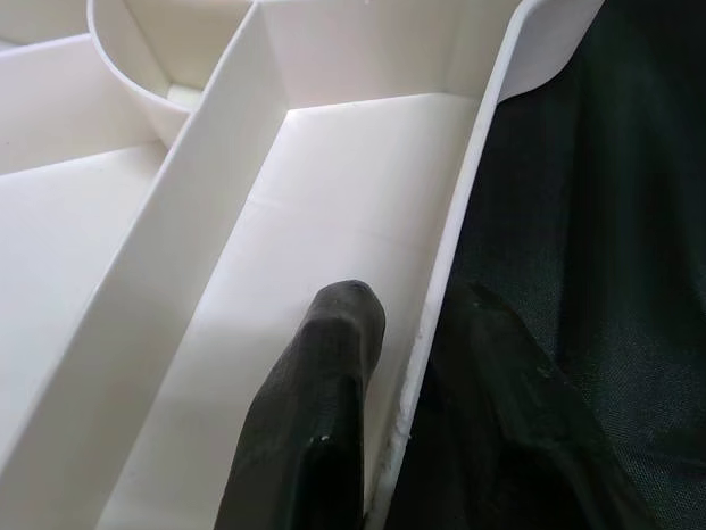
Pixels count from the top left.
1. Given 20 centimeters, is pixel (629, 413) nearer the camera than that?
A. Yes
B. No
A.
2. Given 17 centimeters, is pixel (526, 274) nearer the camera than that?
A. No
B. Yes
B.
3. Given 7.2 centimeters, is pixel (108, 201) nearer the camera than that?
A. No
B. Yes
A.
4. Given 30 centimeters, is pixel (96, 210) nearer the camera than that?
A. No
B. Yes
B.
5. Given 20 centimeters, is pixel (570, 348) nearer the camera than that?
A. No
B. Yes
B.
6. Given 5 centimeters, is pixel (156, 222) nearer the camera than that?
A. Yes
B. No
B.
